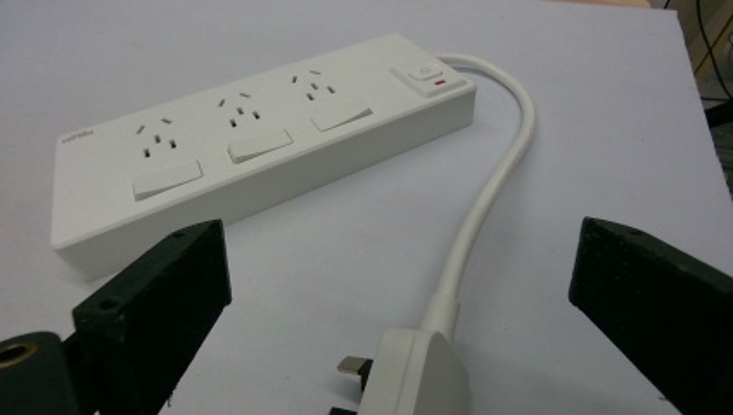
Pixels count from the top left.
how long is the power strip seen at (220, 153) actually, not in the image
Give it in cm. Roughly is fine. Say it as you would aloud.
twenty-one centimetres
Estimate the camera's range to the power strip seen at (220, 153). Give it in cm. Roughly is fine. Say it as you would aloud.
eighteen centimetres
